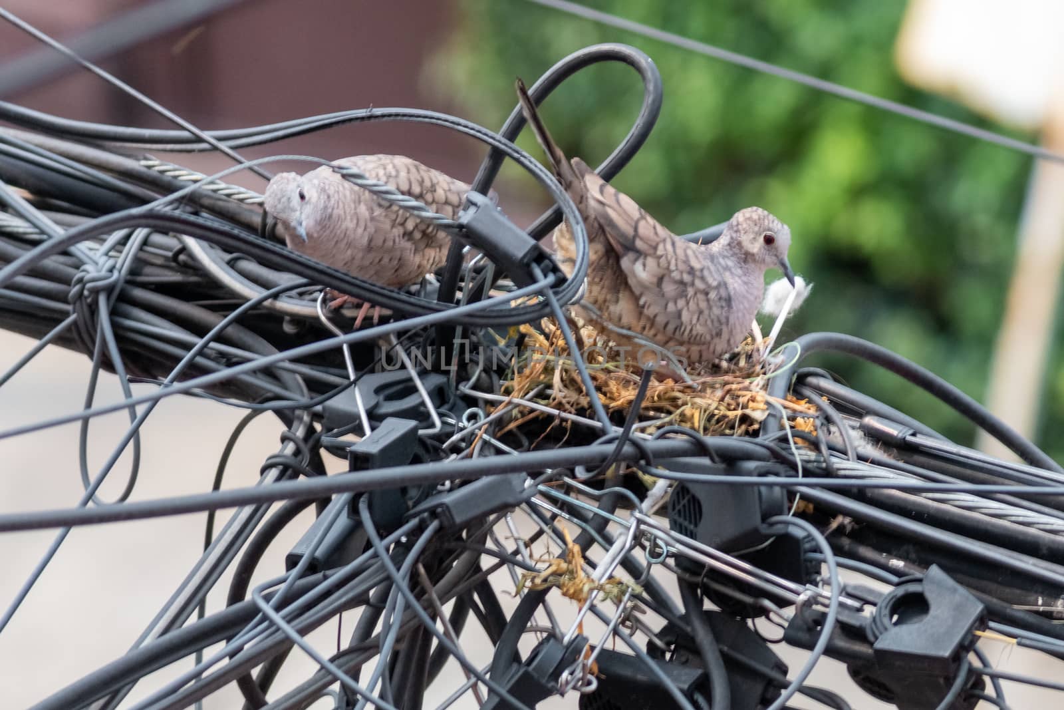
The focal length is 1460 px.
**Estimate the camera's range to the spot at pixel (540, 390). Use millimeters.**
845 millimetres

**Estimate the camera's range to the black cable clamp at (380, 500). Use millimeters.**
740 millimetres

**Estimate the camera's range to the spot at pixel (91, 159). Use millimeters.**
998 millimetres

**Estimate the camera's range to the spot at pixel (501, 398). Use millimeters.**
838 millimetres

